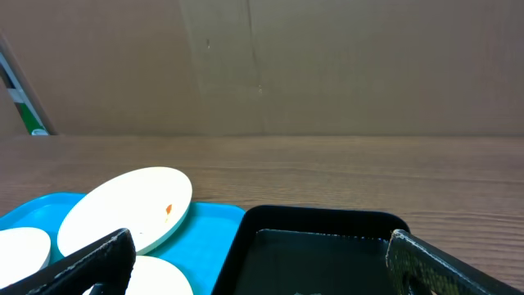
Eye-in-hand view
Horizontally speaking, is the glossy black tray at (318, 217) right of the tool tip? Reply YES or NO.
YES
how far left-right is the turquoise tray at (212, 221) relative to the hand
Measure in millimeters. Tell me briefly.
Roughly 70 mm left for the turquoise tray at (212, 221).
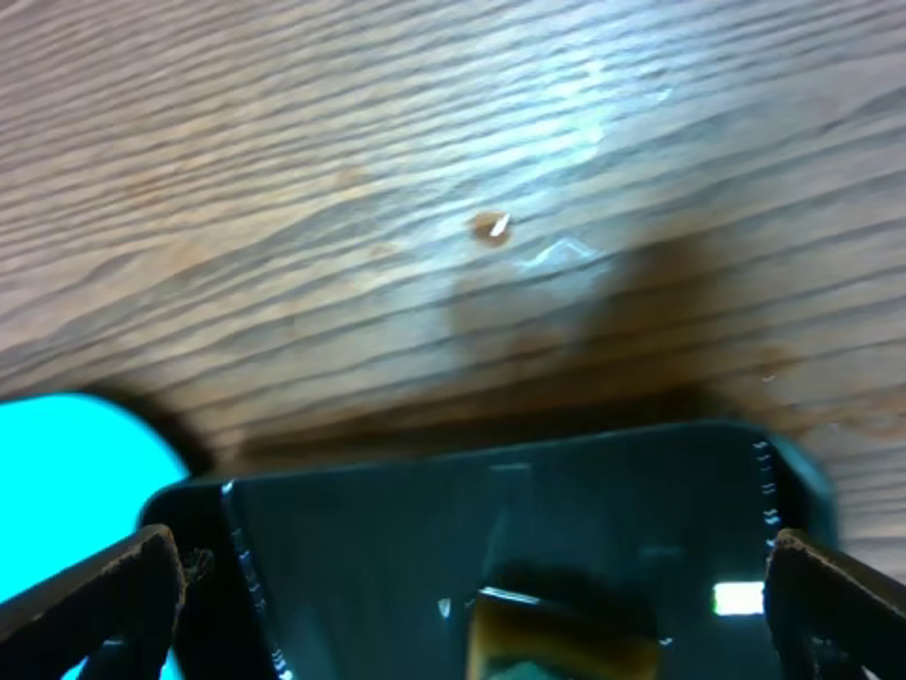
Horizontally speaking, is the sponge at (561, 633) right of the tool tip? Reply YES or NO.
YES
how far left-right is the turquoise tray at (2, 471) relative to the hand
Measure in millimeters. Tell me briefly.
Roughly 186 mm left for the turquoise tray at (2, 471).
